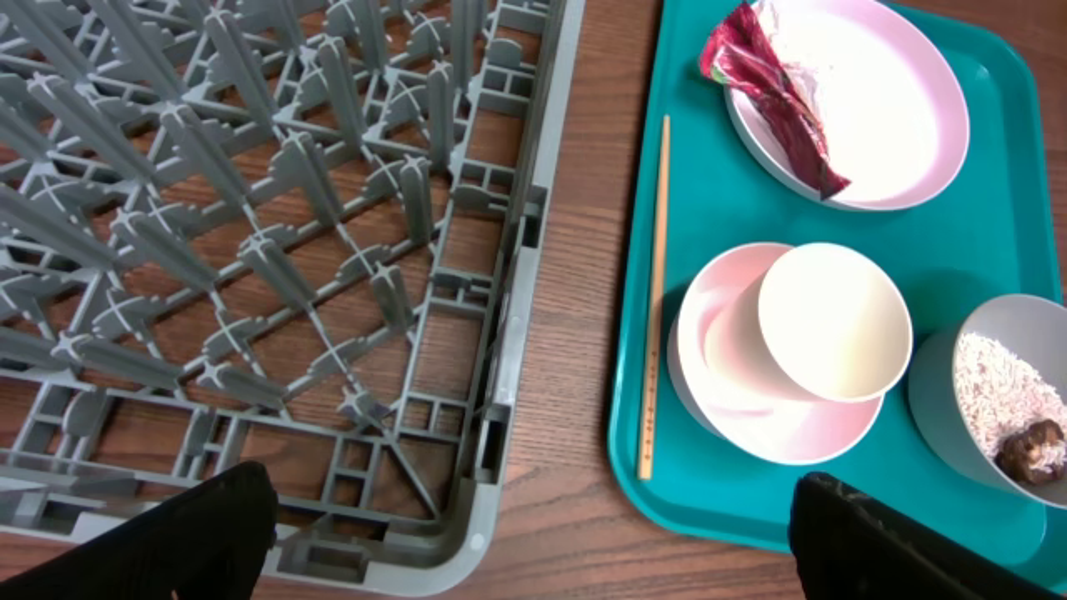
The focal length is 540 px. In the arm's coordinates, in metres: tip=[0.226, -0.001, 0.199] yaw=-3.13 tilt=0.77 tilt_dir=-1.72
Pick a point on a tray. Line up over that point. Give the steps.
Tray: pixel (964, 249)
Going straight down, the gripper lands at: (485, 481)
Gap right in the image ≈ 0.341 m
Gap up in the image ≈ 0.157 m
Image right, in the arm's axes = (cos(yaw), sin(yaw)) = (cos(-3.13), sin(-3.13)) = (-1.000, -0.012)
Image up, in the arm's axes = (-sin(yaw), cos(yaw)) = (0.012, -1.000)
Move = gap right * image right + gap up * image up = 0.341 * (-1.000, -0.012) + 0.157 * (0.012, -1.000) = (-0.339, -0.161) m
Goal = tip + move = (0.226, -0.001) + (-0.339, -0.161) = (-0.113, -0.162) m
Length of the move = sqrt((-0.339)^2 + (-0.161)^2) = 0.375 m
Lined up before the move (within 0.02 m)? 0.375 >= 0.02, so no
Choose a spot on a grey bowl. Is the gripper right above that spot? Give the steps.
Grey bowl: pixel (1021, 319)
Going straight down, the gripper lands at: (485, 481)
Gap right in the image ≈ 0.332 m
Gap up in the image ≈ 0.096 m
Image right, in the arm's axes = (cos(yaw), sin(yaw)) = (cos(-3.13), sin(-3.13)) = (-1.000, -0.012)
Image up, in the arm's axes = (-sin(yaw), cos(yaw)) = (0.012, -1.000)
Move = gap right * image right + gap up * image up = 0.332 * (-1.000, -0.012) + 0.096 * (0.012, -1.000) = (-0.331, -0.100) m
Goal = tip + move = (0.226, -0.001) + (-0.331, -0.100) = (-0.105, -0.101) m
Length of the move = sqrt((-0.331)^2 + (-0.100)^2) = 0.346 m
Lined up (within 0.02 m)? 0.346 >= 0.02, so no
